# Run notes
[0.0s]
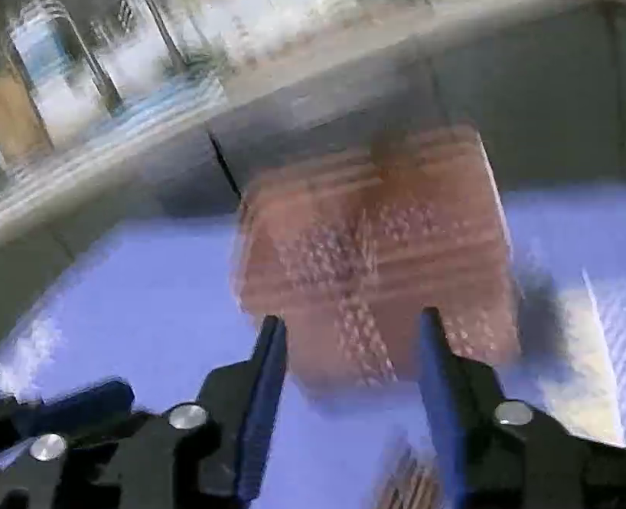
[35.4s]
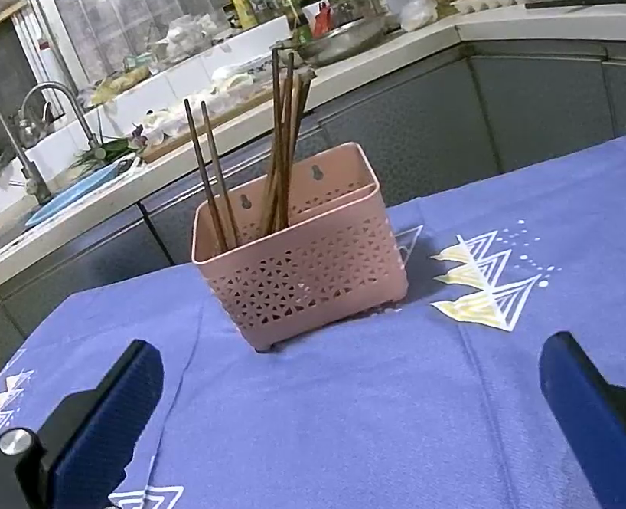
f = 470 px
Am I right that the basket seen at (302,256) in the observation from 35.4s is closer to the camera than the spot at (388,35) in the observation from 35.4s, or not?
Yes
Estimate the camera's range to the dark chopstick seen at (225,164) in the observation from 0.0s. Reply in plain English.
The dark chopstick seen at (225,164) in the observation from 0.0s has a depth from the camera of 755mm.
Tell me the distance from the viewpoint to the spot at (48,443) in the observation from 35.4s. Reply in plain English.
From the lens, the spot at (48,443) in the observation from 35.4s is about 75mm away.
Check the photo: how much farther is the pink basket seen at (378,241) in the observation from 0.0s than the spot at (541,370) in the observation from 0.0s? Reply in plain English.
The depth gap between the spot at (541,370) in the observation from 0.0s and the farther pink basket seen at (378,241) in the observation from 0.0s is 52mm.
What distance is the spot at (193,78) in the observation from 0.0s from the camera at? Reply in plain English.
Along the camera's viewing axis, the spot at (193,78) in the observation from 0.0s is 965mm out.
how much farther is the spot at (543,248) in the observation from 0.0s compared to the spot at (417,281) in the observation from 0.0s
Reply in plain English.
Relative to the camera, the spot at (543,248) in the observation from 0.0s is deeper than the spot at (417,281) in the observation from 0.0s by 116mm.
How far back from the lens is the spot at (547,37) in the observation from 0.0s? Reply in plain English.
The spot at (547,37) in the observation from 0.0s is at a depth of 659mm.
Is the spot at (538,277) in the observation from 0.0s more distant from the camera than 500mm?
No
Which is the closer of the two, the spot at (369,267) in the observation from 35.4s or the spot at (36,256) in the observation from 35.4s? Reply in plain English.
When the spot at (369,267) in the observation from 35.4s and the spot at (36,256) in the observation from 35.4s are compared by distance to the camera, the closer is the spot at (369,267) in the observation from 35.4s.
